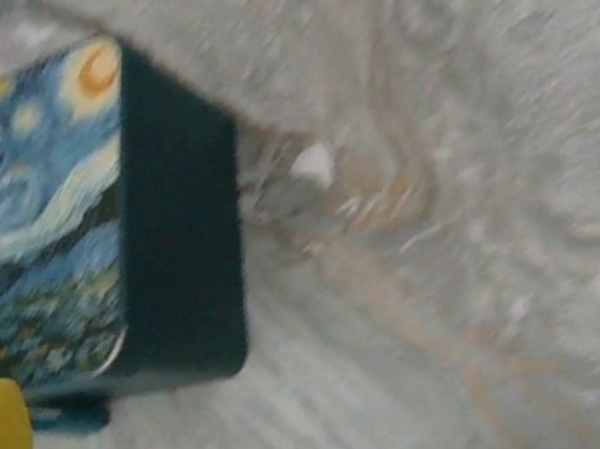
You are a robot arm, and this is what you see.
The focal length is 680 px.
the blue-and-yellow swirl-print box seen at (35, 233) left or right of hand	Left.
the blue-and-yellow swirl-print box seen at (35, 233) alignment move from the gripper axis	Left by 11.6 centimeters, down by 5.8 centimeters.
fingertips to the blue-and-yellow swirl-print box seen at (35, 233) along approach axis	13.8 centimeters.
